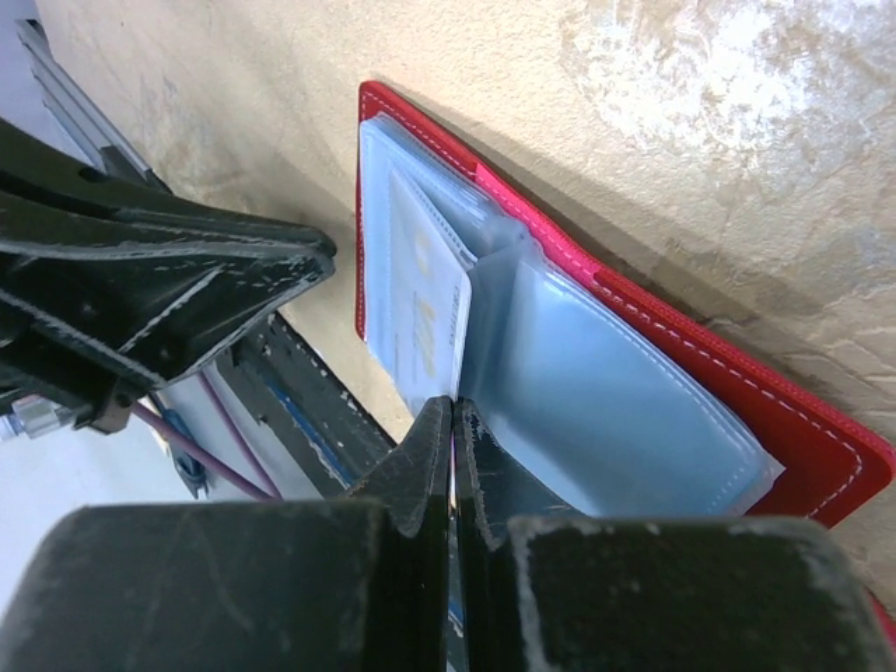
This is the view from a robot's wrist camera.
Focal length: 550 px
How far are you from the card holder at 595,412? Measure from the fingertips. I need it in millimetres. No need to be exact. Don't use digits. Forty millimetres
